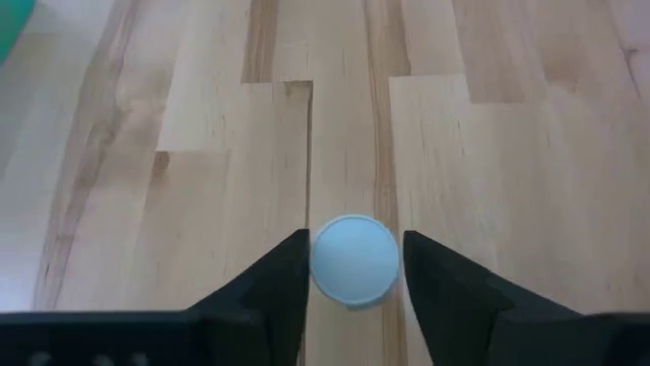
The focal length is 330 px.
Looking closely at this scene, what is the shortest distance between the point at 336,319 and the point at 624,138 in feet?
0.55

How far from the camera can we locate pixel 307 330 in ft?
0.47

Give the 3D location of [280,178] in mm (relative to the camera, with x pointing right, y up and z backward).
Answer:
(-24, 4, -170)

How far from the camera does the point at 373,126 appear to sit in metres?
0.18

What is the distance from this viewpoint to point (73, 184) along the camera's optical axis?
0.18 m

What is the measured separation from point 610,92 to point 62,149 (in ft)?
1.00

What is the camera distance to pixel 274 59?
0.20m

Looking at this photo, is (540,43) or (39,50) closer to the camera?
(540,43)

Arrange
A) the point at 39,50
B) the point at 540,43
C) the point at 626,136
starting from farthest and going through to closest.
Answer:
the point at 39,50, the point at 540,43, the point at 626,136

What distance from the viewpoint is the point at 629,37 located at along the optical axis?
18.6 centimetres

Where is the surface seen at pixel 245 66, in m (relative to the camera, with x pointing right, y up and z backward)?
(-0.050, 0.072, -0.199)

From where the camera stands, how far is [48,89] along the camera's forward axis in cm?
20.4

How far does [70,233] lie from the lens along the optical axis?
0.17 meters

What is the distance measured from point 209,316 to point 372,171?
0.14 metres

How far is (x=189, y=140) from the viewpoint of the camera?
0.599 feet

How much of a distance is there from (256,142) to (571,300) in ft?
0.54

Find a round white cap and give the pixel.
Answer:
[353, 258]

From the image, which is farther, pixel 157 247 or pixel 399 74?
pixel 399 74
